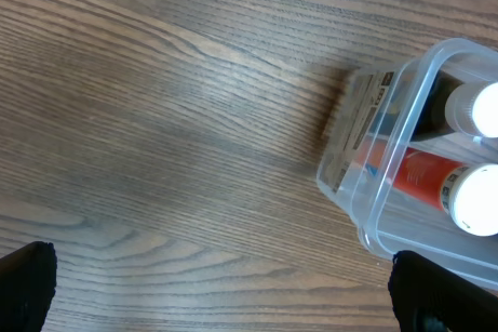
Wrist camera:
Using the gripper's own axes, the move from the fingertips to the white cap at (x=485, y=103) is 13.8cm to the right, 0.9cm up and 10.0cm forward.
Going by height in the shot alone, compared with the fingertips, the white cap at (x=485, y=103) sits higher.
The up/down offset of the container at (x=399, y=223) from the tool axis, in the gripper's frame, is 13.6cm down.
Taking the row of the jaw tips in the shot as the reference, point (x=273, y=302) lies below it.
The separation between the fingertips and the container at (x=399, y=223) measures 27.7cm.
